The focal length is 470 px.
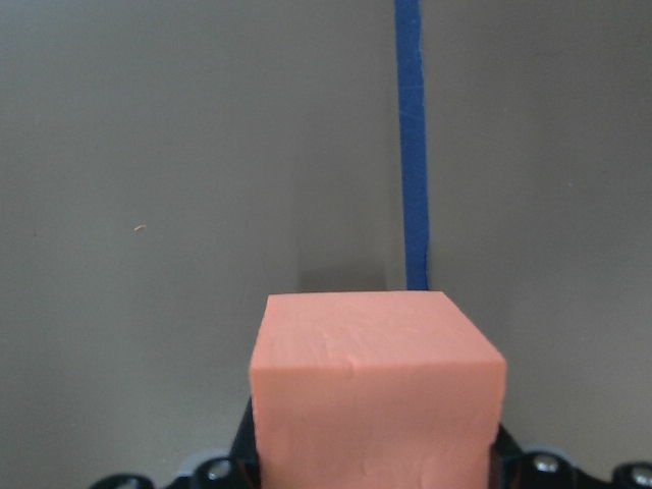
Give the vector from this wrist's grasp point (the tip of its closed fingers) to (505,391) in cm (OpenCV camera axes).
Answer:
(6.0, 0.1, 3.2)

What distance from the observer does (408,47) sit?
0.601 ft

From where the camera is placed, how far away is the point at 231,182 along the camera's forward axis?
7.52 inches

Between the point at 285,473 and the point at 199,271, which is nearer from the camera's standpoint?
the point at 285,473

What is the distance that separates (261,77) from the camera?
0.613ft

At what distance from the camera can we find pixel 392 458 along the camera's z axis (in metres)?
0.114

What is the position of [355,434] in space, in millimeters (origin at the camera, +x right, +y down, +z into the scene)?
(7, 45, 112)

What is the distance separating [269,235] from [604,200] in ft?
0.436

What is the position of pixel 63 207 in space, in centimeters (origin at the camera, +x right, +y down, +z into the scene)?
(-10.9, -1.6, 19.6)

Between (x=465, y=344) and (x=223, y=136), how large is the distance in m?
0.124

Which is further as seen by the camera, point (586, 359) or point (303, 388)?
point (586, 359)

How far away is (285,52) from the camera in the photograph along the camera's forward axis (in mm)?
186

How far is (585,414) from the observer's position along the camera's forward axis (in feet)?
0.629

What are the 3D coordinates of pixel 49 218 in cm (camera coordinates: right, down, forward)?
(-11.6, -1.2, 19.6)

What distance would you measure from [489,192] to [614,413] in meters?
0.104

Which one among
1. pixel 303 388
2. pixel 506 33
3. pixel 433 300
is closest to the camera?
pixel 303 388

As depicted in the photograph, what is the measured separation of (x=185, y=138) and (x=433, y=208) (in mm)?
103

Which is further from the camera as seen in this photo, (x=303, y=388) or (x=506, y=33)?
(x=506, y=33)

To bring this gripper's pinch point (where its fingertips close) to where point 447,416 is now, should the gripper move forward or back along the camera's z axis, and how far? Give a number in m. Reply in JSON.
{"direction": "back", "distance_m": 0.048}

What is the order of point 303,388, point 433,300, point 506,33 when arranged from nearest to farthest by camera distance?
point 303,388
point 433,300
point 506,33

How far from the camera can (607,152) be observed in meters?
0.183

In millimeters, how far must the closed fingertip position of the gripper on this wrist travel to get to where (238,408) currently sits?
63

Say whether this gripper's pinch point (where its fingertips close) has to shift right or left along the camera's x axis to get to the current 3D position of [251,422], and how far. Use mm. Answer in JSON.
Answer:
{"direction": "left", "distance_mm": 32}

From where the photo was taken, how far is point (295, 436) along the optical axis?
11.1 cm

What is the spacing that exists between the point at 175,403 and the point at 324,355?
113mm

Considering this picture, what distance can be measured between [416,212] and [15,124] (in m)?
0.168

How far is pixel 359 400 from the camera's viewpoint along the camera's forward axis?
111mm
